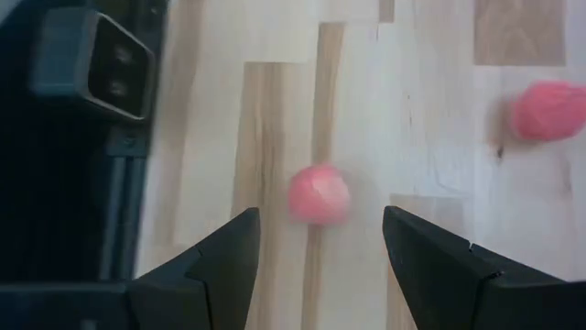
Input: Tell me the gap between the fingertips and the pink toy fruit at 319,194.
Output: That's about 0.030 metres.
